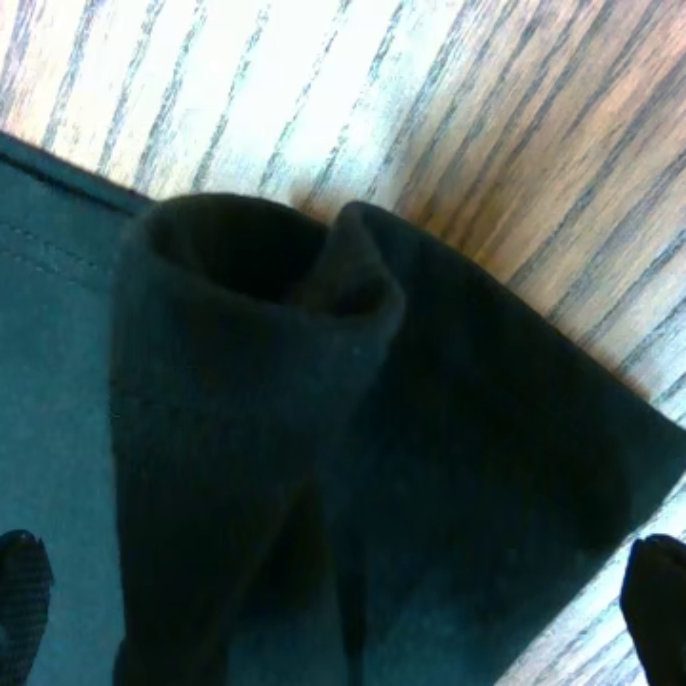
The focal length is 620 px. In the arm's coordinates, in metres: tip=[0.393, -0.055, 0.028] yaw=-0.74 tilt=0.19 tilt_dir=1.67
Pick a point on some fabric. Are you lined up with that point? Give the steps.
Fabric: pixel (382, 475)
Spot straight below the gripper: (358, 467)
Offset right in the image ≈ 0.006 m
Offset up in the image ≈ -0.002 m
Image right, in the arm's axes = (cos(yaw), sin(yaw)) = (cos(-0.74), sin(-0.74)) = (0.738, -0.674)
Image up, in the arm's axes = (-sin(yaw), cos(yaw)) = (0.674, 0.738)
Move = offset right · image right + offset up · image up = 0.006 · (0.738, -0.674) + (-0.002) · (0.674, 0.738) = (0.003, -0.006) m
Goal = tip + move = (0.393, -0.055) + (0.003, -0.006) = (0.396, -0.061) m
Length of the move = √(0.003² + (-0.006)²) = 0.007 m
Lined up (within 0.02 m)? 0.007 < 0.02, so yes
